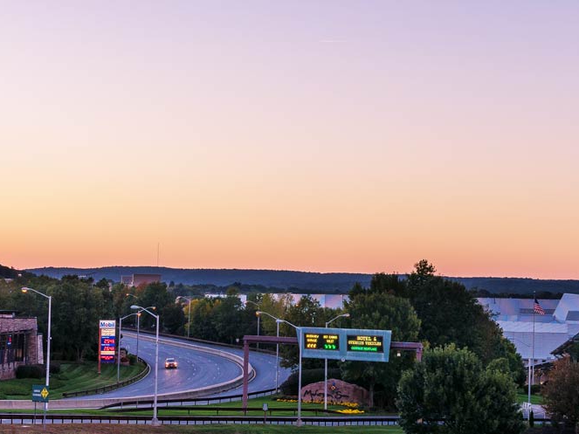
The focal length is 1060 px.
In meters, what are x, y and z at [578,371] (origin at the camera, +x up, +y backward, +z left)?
(-10.87, -72.19, -20.17)

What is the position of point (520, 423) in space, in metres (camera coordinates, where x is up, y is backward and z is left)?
(-13.96, -69.74, -15.45)

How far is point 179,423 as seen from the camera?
73208 millimetres

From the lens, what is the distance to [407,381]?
69.7 metres

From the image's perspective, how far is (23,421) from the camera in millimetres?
70735

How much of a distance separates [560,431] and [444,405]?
1253cm

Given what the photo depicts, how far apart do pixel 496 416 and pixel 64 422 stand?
28.4m

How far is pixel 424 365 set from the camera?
7012cm

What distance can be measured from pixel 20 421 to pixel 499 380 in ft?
103

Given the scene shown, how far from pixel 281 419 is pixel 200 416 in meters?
6.69

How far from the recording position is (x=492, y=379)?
68.9 m

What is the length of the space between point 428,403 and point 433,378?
168cm

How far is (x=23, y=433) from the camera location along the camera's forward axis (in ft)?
218

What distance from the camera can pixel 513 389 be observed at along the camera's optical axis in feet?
229

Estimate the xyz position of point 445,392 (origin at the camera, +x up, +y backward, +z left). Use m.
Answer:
(-11.49, -68.17, -10.17)

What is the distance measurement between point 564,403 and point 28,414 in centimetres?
3720

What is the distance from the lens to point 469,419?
67.9 m

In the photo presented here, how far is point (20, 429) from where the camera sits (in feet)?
222
